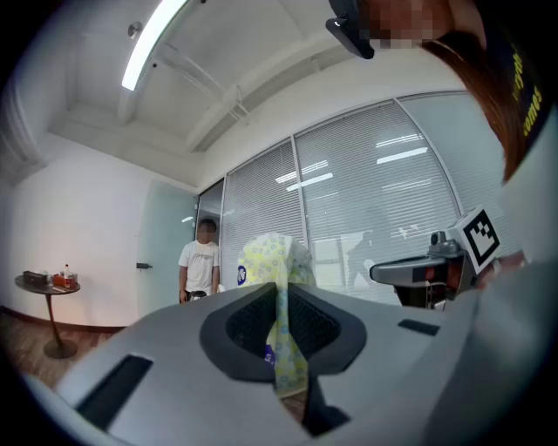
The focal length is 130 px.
**The surface at (214, 146) or the surface at (362, 135), which one's closer?**
The surface at (362, 135) is in front.

**Quick sanity check: the surface at (302, 232) more than 200 centimeters out from the camera? (Y/N)**
N.

**How far would I have to move to get from the surface at (310, 304) to the surface at (362, 135) in a straight line? (in cm)**
The distance is about 136.0 centimeters.

**Between the surface at (310, 304) and the surface at (317, 268), which is further from where the shot was taken?**
The farther one is the surface at (317, 268).

**Of the surface at (367, 191) and the surface at (170, 262), which is a longer way from the camera?**
My answer is the surface at (170, 262).

**What is the Euclidean distance between the surface at (302, 232) and the surface at (170, 262)? (in cm)**
They're about 205.2 centimeters apart.

